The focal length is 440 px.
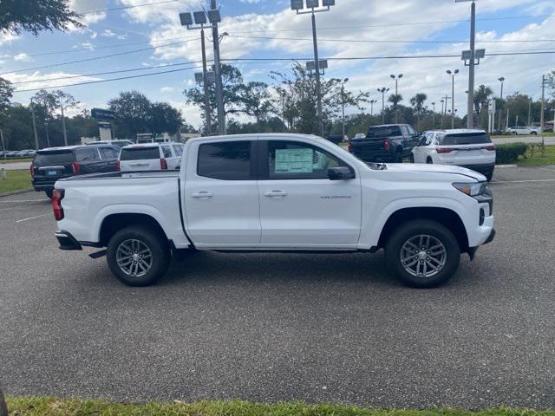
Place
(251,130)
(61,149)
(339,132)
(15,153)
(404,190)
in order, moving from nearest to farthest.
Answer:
(404,190)
(61,149)
(251,130)
(339,132)
(15,153)

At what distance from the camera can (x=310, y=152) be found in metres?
5.19

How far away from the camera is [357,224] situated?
503cm

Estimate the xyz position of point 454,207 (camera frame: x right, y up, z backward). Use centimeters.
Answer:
(196, 0, -486)

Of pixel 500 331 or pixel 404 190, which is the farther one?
pixel 404 190

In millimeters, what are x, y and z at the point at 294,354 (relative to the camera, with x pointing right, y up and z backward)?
(142, -1230, -3674)

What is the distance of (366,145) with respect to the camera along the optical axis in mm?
17953

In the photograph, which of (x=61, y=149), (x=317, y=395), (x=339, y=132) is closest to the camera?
(x=317, y=395)

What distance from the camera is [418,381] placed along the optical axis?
10.5 feet

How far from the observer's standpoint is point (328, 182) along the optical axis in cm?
505

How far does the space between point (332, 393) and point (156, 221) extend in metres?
3.30

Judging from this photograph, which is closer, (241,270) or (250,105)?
(241,270)

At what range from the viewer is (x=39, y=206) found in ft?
45.2

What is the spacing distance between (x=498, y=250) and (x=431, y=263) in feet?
6.92

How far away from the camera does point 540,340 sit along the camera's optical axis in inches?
147

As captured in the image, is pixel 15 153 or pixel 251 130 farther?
pixel 15 153

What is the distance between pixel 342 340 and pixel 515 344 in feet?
4.73

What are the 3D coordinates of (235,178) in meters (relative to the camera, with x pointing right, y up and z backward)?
(-0.51, 0.36, -5.28)

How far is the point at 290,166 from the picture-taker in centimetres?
521

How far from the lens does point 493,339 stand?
3789 millimetres

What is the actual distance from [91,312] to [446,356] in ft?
11.9

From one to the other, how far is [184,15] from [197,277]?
2068cm

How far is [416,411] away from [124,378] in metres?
2.17
